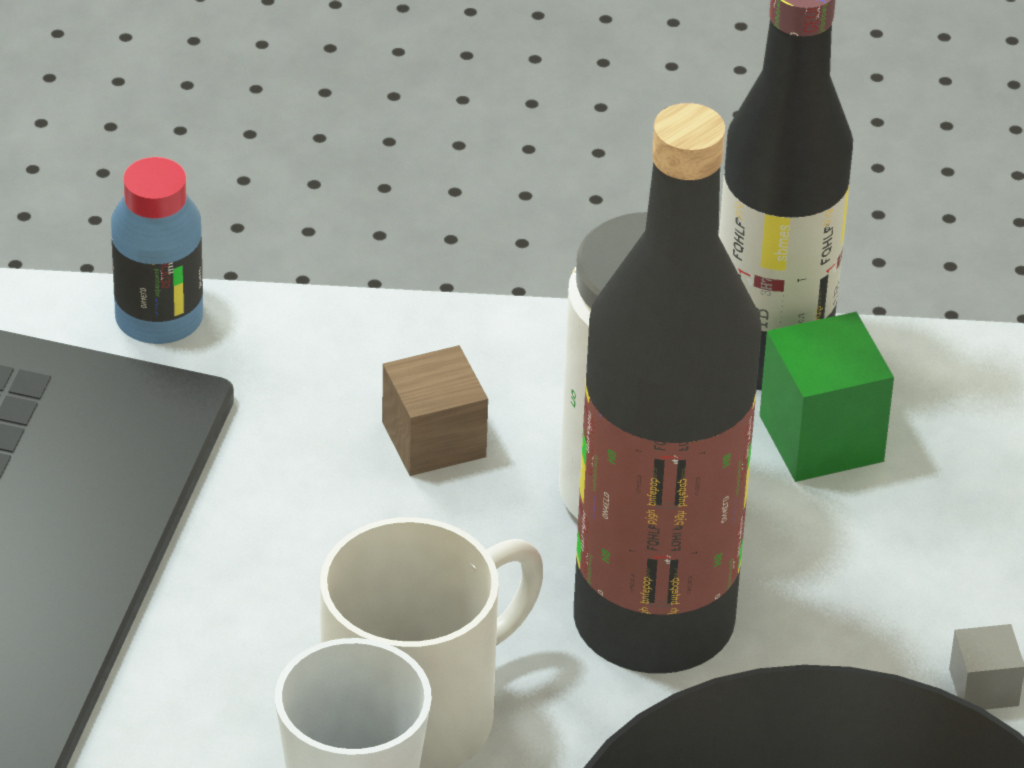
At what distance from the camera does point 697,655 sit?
2187mm

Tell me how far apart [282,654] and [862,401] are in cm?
30.4

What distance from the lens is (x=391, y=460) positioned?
228.3 centimetres

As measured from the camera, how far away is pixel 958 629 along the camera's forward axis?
7.140ft

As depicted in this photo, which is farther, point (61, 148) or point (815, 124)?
point (61, 148)

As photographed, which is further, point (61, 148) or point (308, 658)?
point (61, 148)

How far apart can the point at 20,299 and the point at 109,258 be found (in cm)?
112.4

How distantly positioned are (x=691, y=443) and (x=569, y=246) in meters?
1.42

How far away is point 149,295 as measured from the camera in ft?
7.59

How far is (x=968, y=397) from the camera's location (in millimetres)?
2325

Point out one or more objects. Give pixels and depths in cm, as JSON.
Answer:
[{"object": "block", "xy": [826, 396], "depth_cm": 224.5}, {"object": "bottle", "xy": [789, 174], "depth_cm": 222.7}]

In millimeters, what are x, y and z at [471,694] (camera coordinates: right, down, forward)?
(-18, 139, 2116)

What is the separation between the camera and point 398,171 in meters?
3.56

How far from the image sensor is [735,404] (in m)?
2.08

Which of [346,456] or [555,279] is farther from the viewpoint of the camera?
[555,279]

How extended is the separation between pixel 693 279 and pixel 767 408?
26.5 centimetres

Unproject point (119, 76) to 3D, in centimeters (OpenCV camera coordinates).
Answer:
(-30.0, -23.5, 362.5)

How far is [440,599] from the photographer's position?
216.2 cm
